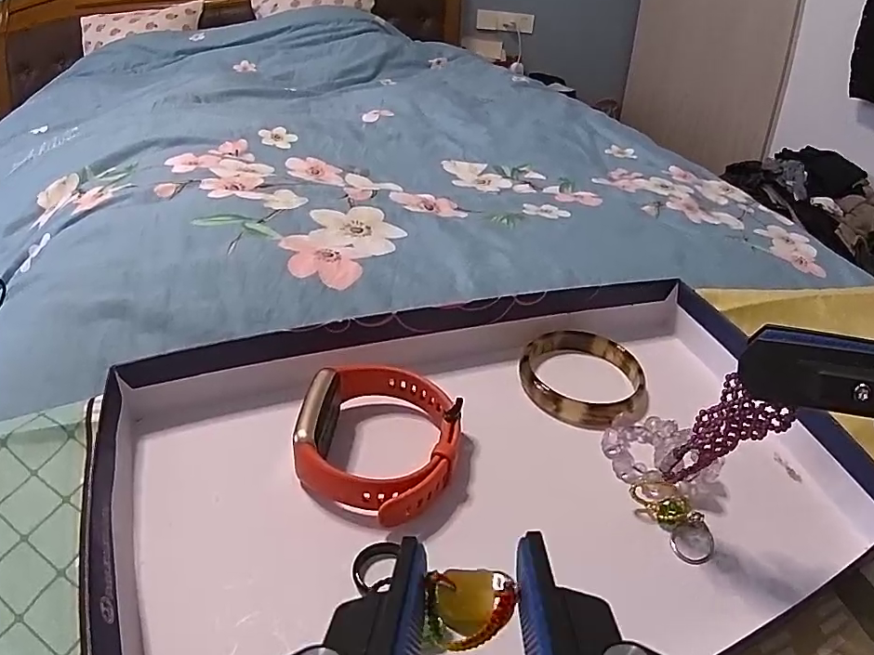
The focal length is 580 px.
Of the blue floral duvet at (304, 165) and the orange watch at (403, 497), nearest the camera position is the orange watch.
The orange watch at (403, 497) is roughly 6.1 centimeters across.
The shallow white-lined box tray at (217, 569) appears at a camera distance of 18.2 centimeters.
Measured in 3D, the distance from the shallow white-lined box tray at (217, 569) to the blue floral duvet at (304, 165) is 63.9 centimeters.
